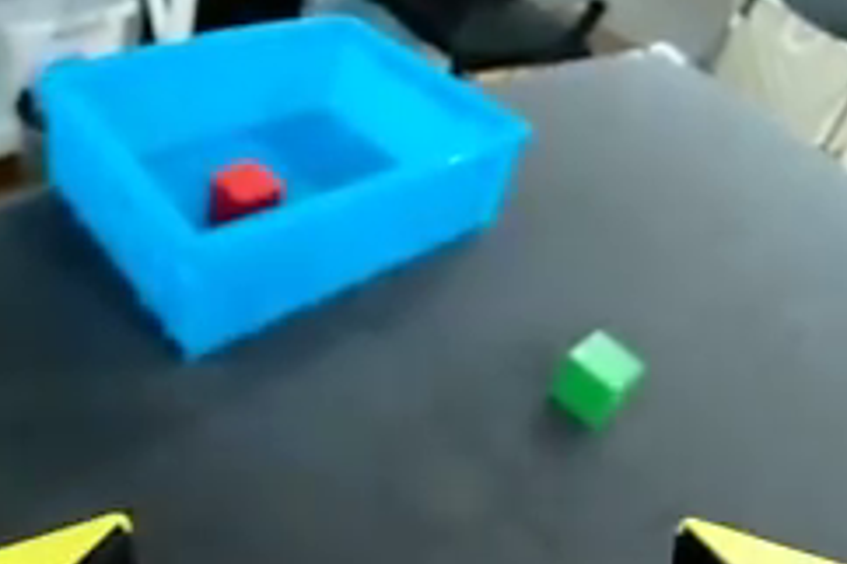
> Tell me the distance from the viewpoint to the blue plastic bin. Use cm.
49.2 cm
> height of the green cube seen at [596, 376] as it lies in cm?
2.8 cm
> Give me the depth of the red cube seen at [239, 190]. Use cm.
37.6 cm
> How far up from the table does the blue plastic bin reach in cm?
7.0 cm
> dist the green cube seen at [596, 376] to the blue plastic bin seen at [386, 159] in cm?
22.1 cm
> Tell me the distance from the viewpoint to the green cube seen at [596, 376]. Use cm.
33.9 cm
